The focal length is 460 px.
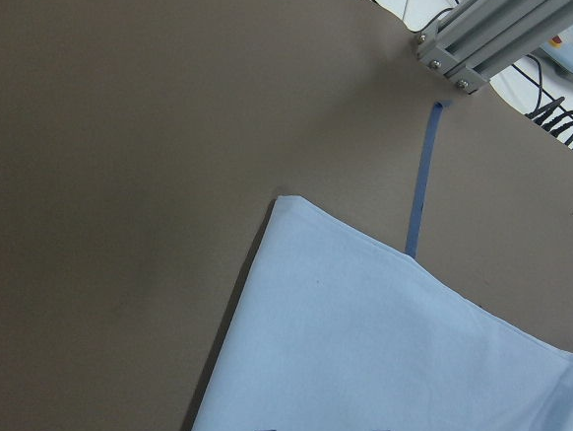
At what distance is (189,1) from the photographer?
310 millimetres

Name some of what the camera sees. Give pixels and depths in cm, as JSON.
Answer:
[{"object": "aluminium post", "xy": [500, 27], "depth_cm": 34.5}]

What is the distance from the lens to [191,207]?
0.268 metres

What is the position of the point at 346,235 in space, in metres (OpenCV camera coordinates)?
(0.041, 0.013, 0.312)

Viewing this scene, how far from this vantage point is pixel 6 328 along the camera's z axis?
0.211 meters

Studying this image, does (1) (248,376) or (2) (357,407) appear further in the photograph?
(2) (357,407)

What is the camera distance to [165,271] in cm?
25.1

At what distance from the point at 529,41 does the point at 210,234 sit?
287 millimetres

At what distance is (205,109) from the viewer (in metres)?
0.291

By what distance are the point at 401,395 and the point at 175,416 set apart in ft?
0.476

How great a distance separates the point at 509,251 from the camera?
0.384 meters

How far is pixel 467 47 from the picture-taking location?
1.213 feet

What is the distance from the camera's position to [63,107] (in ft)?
0.825

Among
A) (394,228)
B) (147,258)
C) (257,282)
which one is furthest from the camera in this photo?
(394,228)

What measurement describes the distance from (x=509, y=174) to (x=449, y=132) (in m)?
0.075

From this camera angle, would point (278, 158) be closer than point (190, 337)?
No

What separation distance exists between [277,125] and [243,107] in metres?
0.026

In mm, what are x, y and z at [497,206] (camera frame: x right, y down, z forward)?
(183, -8, 395)
